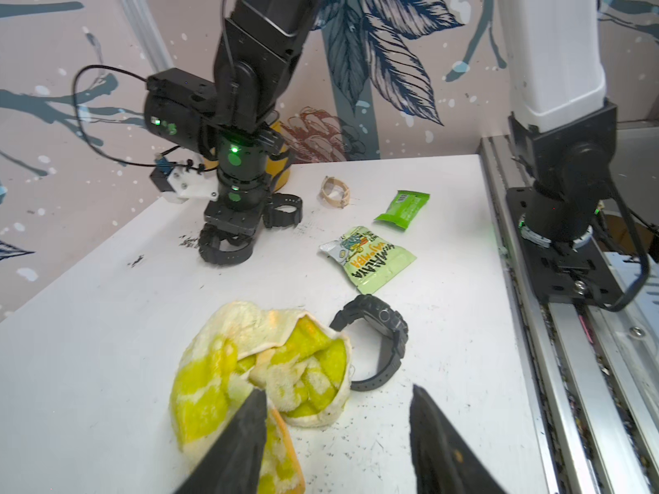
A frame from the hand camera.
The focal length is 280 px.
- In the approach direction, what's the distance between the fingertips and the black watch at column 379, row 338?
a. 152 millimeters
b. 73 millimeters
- a
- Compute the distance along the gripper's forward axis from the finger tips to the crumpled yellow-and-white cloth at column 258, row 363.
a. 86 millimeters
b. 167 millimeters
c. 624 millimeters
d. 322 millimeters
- a
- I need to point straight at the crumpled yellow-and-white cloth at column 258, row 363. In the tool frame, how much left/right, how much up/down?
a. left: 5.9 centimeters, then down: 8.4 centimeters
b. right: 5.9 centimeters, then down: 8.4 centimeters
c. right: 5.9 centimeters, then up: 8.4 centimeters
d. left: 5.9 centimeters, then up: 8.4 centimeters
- a
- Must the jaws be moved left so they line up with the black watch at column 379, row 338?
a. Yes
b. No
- b
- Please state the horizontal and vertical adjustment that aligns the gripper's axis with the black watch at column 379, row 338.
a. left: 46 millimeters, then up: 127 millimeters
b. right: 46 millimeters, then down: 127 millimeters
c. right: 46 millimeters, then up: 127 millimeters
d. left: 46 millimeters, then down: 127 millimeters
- b
